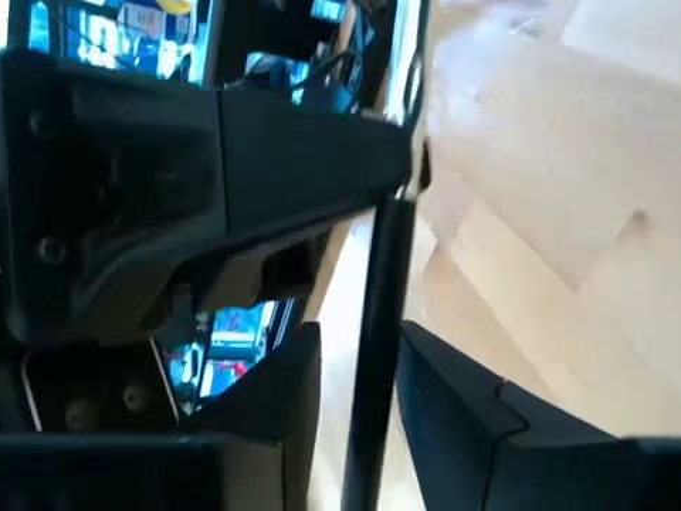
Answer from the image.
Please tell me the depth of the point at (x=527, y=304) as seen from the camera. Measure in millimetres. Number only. 255
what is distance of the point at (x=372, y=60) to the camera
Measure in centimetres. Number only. 44.4
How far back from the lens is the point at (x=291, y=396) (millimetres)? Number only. 68
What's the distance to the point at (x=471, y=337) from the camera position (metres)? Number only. 0.295
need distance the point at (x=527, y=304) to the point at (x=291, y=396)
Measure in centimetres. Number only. 21.6
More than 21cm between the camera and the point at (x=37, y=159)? no
